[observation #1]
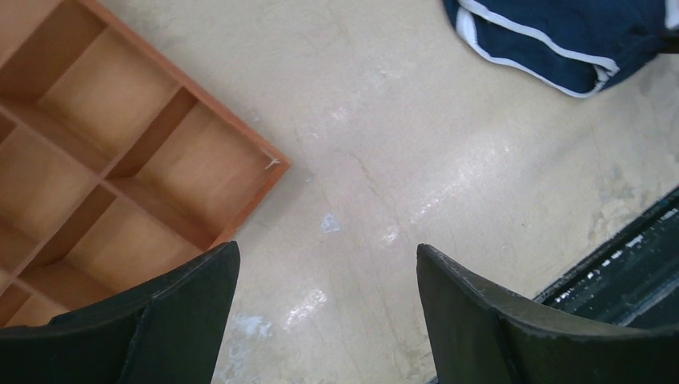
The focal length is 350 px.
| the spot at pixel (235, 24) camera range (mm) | 271 |
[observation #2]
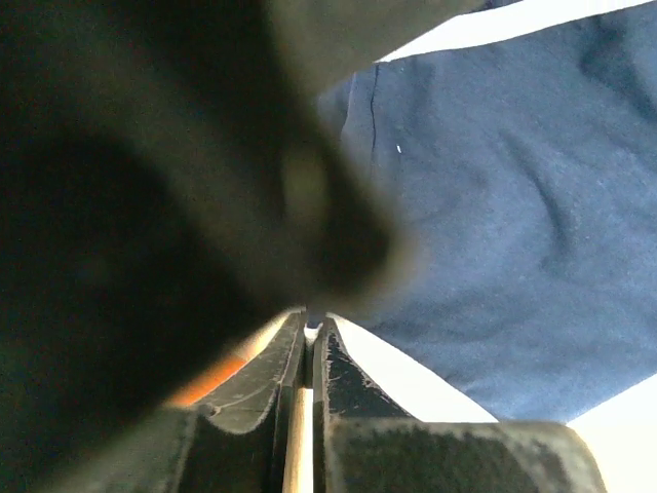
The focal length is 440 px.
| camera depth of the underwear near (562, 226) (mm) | 160 |
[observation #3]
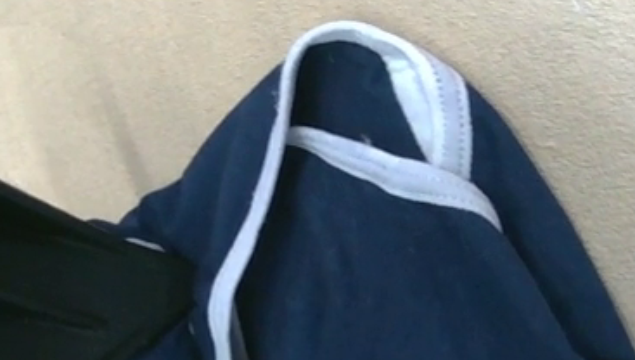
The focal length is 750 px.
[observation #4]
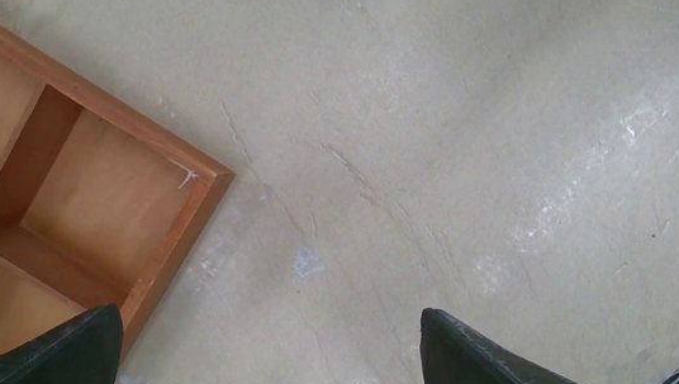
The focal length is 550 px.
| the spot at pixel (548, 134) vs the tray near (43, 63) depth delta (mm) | 53 |
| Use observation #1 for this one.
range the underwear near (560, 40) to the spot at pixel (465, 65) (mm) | 85 |
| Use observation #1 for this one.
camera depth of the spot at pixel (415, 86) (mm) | 296 |
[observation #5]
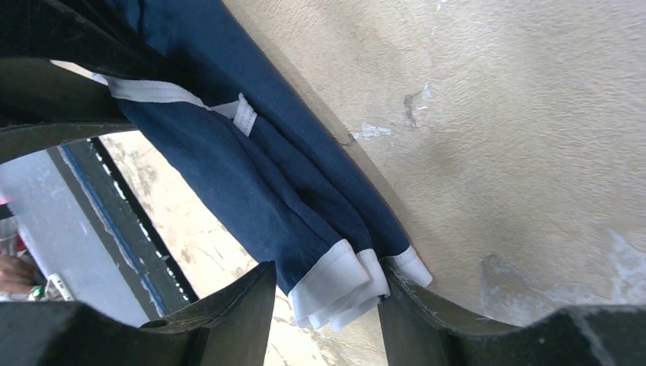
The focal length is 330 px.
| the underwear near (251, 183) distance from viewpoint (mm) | 142 |
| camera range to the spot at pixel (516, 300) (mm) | 123 |
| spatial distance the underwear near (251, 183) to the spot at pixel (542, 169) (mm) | 107 |
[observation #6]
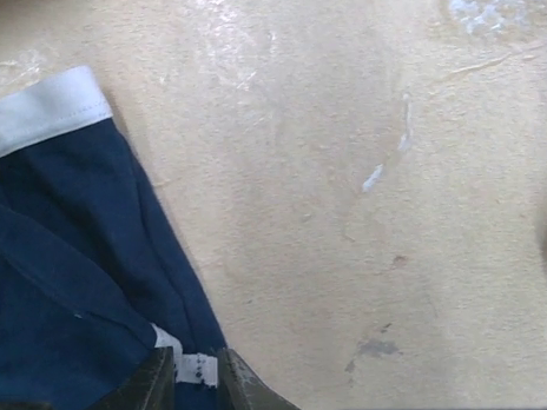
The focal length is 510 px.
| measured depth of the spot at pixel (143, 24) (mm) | 162 |
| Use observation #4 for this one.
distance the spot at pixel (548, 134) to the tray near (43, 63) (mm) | 249 |
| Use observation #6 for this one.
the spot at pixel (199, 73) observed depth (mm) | 162 |
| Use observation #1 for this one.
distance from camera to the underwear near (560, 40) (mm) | 296 |
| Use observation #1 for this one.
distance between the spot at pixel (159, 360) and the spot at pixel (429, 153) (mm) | 262 |
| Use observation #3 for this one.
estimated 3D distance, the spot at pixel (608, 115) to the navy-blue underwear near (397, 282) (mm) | 59 |
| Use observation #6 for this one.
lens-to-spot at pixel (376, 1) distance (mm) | 162 |
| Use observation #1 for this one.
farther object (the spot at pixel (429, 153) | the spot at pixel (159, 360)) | spot at pixel (429, 153) |
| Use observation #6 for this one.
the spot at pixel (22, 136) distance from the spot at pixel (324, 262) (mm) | 105 |
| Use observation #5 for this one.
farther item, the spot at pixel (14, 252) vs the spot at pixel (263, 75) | spot at pixel (14, 252) |
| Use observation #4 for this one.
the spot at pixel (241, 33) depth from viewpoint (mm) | 287 |
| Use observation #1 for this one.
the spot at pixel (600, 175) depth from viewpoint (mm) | 331 |
